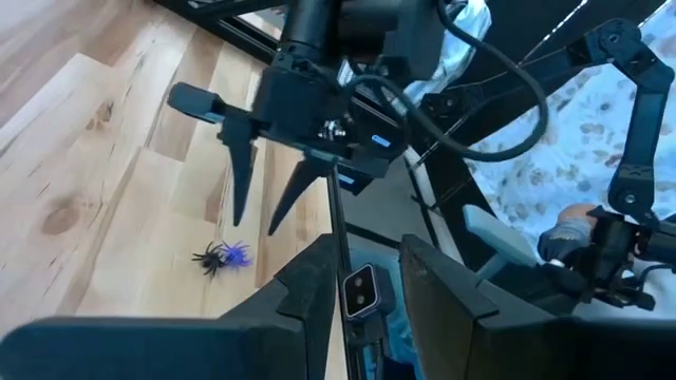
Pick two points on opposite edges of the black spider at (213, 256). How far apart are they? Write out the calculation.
Actual size ≈ 2.4 cm
Edge pixels: (201, 266), (223, 249)
Size in the image = √((223 - 201)² + (266 - 249)²) = 28 px
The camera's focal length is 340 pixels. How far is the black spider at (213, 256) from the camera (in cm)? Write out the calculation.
Distance from the camera = focal length · actual size / size in the image = 340 · 2.4 / 28 = 29.1 cm
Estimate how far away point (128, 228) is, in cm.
27.6
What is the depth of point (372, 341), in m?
0.32
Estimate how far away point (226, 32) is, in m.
0.56
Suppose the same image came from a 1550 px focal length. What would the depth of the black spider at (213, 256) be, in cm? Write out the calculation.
Distance from the camera = focal length · actual size / size in the image = 1550 · 2.4 / 28 = 132.9 cm
